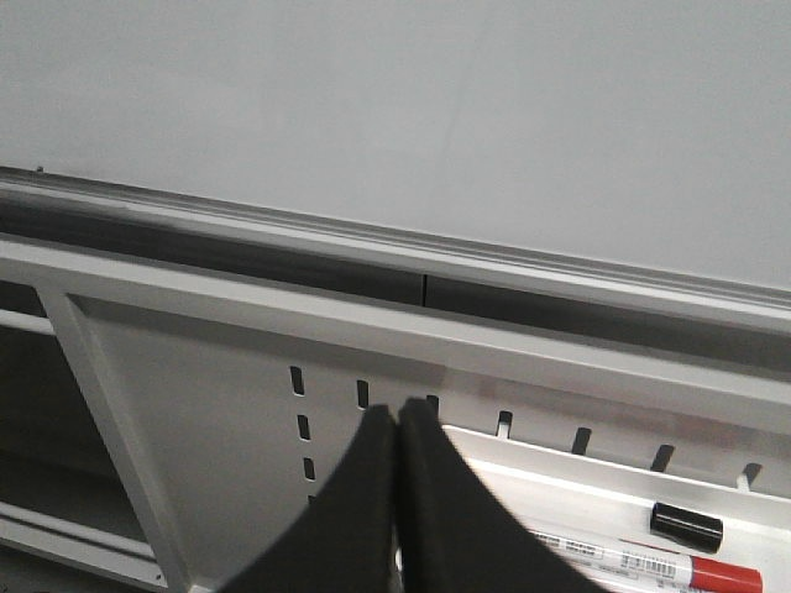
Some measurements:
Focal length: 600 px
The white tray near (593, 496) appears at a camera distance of 33.2 centimetres.
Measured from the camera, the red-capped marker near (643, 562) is 29.9 centimetres away.
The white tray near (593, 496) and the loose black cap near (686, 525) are 4.6 centimetres apart.
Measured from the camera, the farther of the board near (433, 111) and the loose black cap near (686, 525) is the loose black cap.
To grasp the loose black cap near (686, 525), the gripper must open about 1.7 centimetres.
